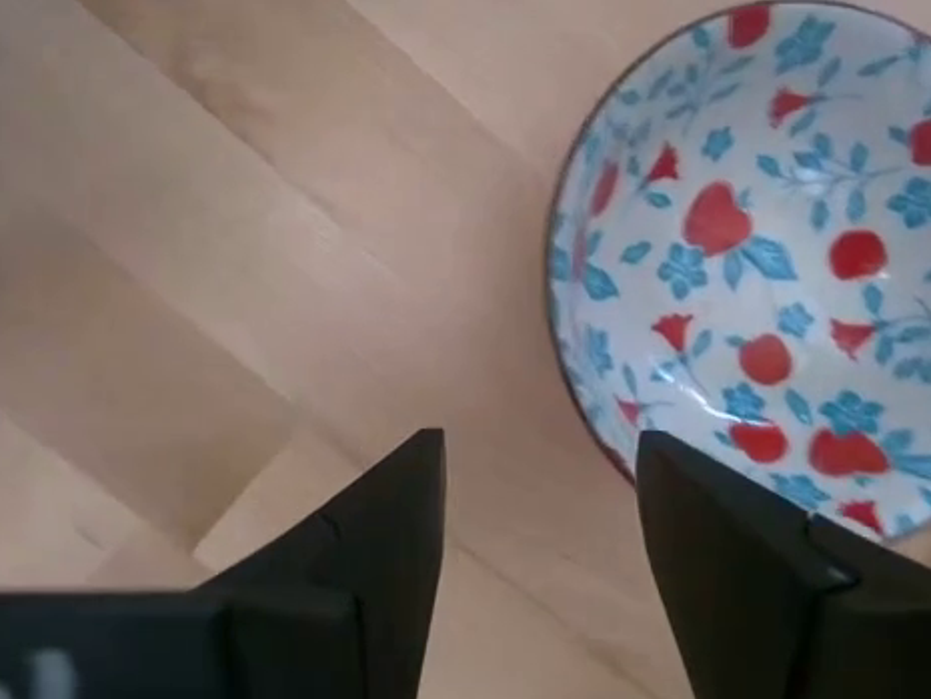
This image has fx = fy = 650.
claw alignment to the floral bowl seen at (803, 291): right: 3.1 inches, up: 0.3 inches
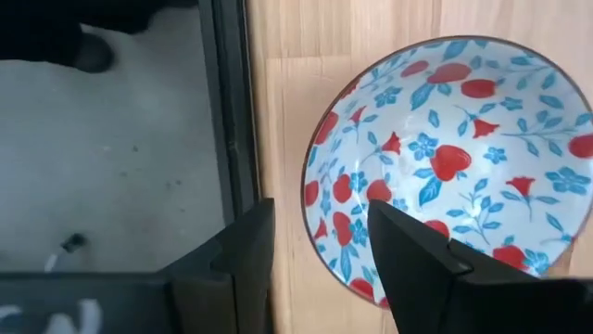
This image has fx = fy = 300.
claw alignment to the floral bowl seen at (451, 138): right: 2.8 inches, up: 0.6 inches
